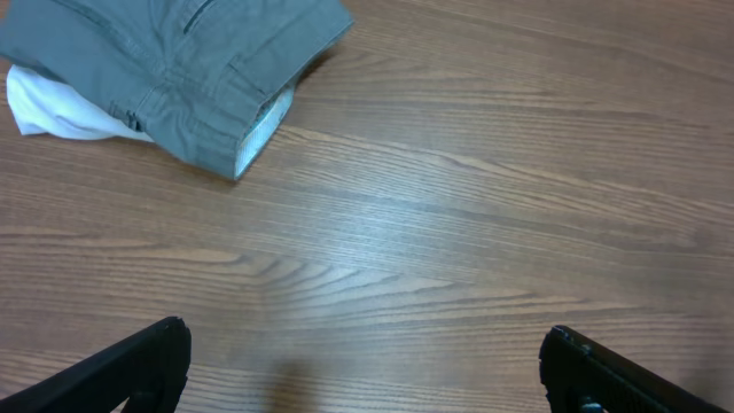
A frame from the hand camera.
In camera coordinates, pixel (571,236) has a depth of 492 millimeters.
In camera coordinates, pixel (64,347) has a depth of 375 millimeters.
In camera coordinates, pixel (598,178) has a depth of 517 millimeters.
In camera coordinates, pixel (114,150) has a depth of 417 millimeters.
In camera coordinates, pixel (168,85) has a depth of 345 millimeters.
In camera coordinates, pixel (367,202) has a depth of 455 millimeters.
